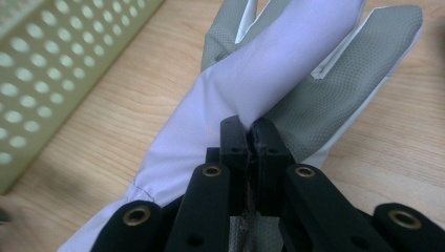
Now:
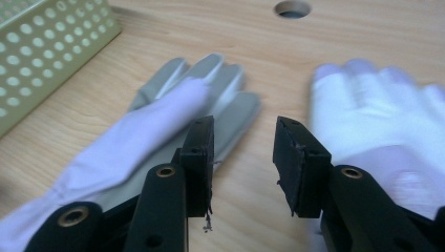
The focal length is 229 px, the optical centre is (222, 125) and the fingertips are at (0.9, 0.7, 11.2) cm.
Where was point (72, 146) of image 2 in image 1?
[142, 131]
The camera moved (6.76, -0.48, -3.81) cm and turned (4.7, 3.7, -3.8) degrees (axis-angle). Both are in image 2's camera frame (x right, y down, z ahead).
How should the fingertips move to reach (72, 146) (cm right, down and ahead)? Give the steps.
Same point in image 1: (142, 131)
Lens distortion: small
With the camera's turn undone = (142, 131) rotated by (-4.7, -3.7, 3.8) degrees = (124, 144)
Parallax in x = 124 - 72 = 52 px
Pixels from centre = 124 - 222 = -98 px
Depth = (focal length · move right - pixels from centre · move ahead) / parallax = (229 · 6.76 - (-98) · (-3.81)) / 52 = (1548.04 - 373.38) / 52 = 1174.66 / 52 = 22.6 cm
Right of the camera = (x - centre x) · depth / focal length = (72 - 222) · 22.6 / 229 = -14.8 cm
Down from the camera = (y - centre y) · depth / focal length = (146 - 125) · 22.6 / 229 = 2.1 cm
Offset = (right, down, depth) - fingertips = (-14.8, 2.1, 22.6) - (0.9, 0.7, 11.2) = (-15.7, 1.4, 11.4) cm
If I closed now, would that point be between the fingertips? no
